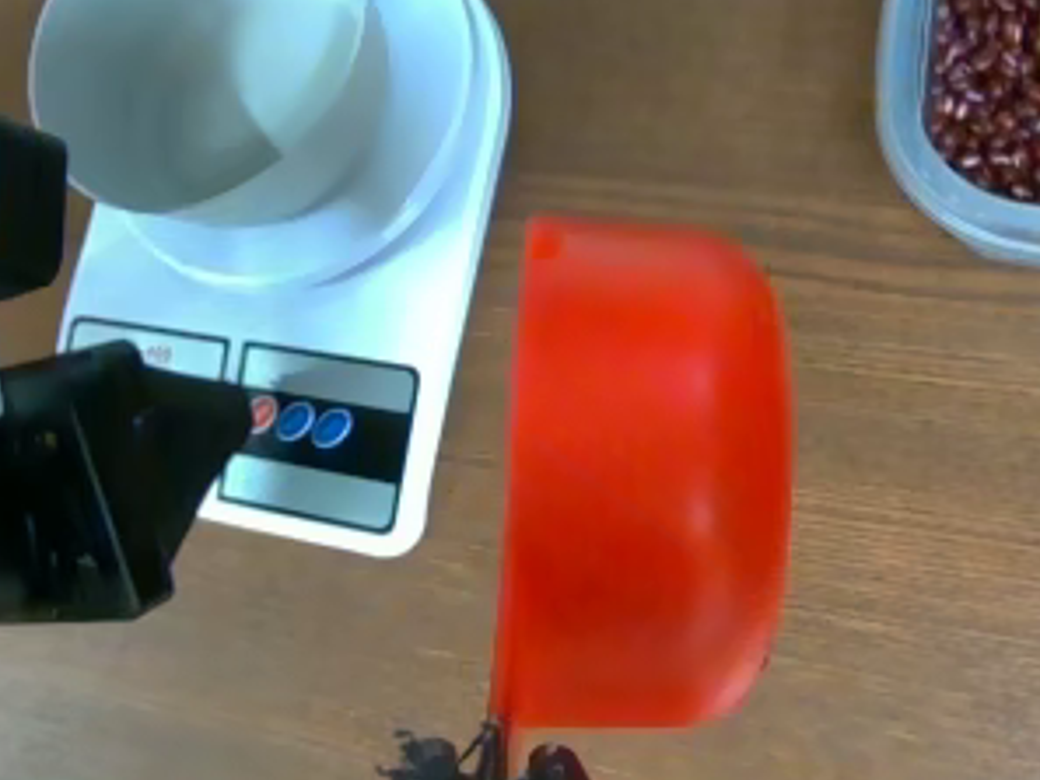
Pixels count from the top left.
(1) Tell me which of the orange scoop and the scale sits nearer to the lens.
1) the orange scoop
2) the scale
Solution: 1
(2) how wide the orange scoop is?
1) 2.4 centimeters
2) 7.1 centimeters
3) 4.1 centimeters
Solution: 1
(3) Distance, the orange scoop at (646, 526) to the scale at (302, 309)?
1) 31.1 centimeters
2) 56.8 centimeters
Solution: 1
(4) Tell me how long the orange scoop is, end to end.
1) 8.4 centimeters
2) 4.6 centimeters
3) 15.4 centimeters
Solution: 2
